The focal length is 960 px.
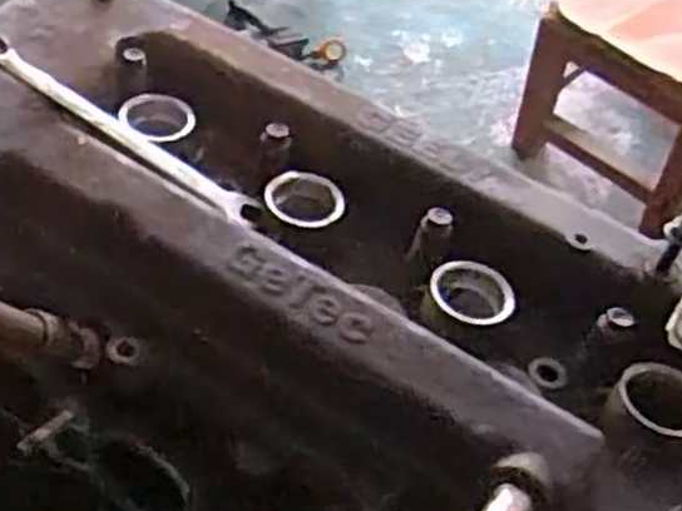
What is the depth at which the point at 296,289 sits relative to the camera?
1.325ft

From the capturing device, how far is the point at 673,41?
109.6 centimetres

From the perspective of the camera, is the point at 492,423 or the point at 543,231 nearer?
the point at 492,423

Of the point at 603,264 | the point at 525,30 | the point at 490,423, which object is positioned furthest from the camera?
the point at 525,30

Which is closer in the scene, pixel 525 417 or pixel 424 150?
pixel 525 417

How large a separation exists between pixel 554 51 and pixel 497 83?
203 millimetres

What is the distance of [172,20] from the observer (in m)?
0.50

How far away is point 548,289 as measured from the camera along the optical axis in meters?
0.44

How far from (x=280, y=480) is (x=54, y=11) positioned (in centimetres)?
26.5

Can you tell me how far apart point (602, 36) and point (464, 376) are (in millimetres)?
817

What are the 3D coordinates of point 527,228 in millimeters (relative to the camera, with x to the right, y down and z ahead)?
(84, -12, 445)

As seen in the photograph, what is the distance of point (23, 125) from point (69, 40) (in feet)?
0.20

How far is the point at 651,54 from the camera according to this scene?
1.08m

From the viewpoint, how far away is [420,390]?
387 mm

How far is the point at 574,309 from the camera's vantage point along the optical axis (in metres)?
0.43

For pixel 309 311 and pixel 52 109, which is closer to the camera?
pixel 309 311

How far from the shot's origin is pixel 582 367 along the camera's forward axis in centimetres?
42.7

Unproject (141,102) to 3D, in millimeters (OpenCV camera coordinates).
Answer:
(-102, -78, 483)

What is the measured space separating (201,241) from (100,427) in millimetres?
111

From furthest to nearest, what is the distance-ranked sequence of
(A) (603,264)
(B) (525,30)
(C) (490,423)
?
(B) (525,30), (A) (603,264), (C) (490,423)

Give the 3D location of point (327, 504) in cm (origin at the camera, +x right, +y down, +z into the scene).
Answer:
(-0.6, 11.0, 42.6)

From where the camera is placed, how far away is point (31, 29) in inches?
19.02

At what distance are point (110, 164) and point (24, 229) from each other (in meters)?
0.05
